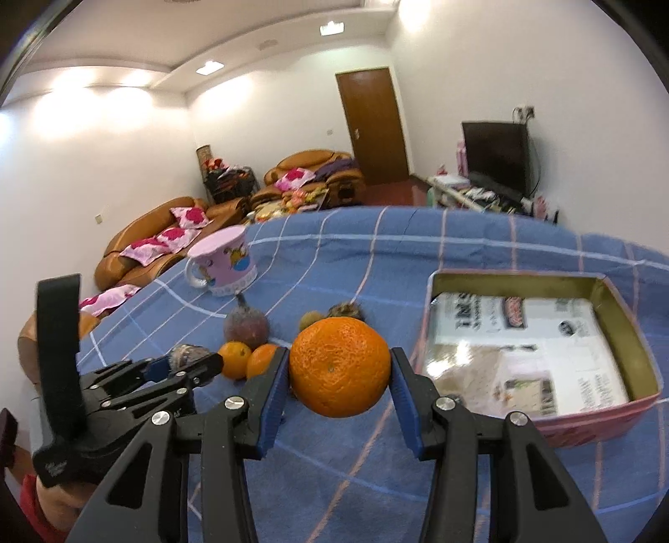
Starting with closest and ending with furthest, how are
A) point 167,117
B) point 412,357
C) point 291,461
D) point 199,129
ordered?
point 291,461, point 412,357, point 167,117, point 199,129

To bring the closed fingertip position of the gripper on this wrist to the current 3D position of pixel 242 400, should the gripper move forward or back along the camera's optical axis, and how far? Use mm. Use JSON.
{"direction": "back", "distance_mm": 55}

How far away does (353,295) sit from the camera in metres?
0.30

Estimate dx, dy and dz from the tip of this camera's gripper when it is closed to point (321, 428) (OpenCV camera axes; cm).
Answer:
(-1.3, 6.8, 4.1)

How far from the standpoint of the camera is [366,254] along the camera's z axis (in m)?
0.34

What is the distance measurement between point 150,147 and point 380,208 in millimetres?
4094

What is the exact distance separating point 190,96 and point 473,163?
4728 millimetres

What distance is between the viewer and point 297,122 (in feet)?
11.53

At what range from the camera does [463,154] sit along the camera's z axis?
5.807 feet

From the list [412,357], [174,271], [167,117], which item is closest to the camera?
[412,357]

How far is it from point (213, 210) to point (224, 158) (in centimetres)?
133.2

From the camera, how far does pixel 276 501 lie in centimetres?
12.2

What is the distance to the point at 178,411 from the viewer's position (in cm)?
11.2

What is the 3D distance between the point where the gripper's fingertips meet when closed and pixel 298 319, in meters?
0.16

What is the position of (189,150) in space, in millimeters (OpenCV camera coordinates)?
(-2575, -2397, 3465)

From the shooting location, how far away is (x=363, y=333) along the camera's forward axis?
0.10 m

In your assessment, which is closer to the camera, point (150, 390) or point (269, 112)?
point (150, 390)

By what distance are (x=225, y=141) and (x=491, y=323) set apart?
4731mm

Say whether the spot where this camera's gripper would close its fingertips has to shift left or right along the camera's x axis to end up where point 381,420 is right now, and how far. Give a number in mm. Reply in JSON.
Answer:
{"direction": "right", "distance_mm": 31}

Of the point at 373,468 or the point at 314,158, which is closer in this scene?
the point at 373,468

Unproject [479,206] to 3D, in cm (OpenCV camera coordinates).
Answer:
(87.0, -49.7, 133.8)

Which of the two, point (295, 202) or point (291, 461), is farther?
point (295, 202)

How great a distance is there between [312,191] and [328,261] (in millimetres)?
2259

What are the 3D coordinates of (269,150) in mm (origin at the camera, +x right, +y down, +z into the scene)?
(-1117, -2277, 3749)

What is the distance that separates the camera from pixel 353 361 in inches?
3.79

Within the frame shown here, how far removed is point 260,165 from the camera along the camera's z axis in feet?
12.69

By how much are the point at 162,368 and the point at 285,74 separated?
462.4cm
